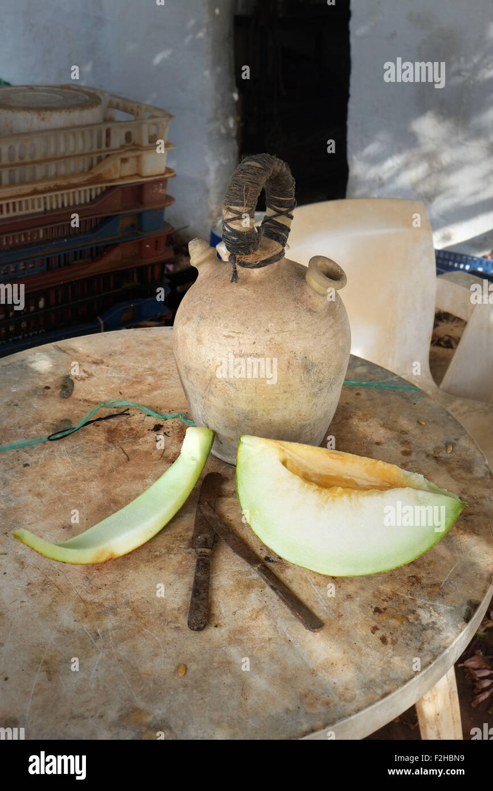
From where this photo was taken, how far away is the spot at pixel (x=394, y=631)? The distance between the camera and the spot at pixel (x=394, y=631) comes out to 1.079 meters.
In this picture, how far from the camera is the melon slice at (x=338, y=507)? From the viewpoint of this photo, the melon slice at (x=338, y=507) is 1.128 meters away.
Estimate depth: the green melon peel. The green melon peel lies at roughly 1.177 meters from the camera.
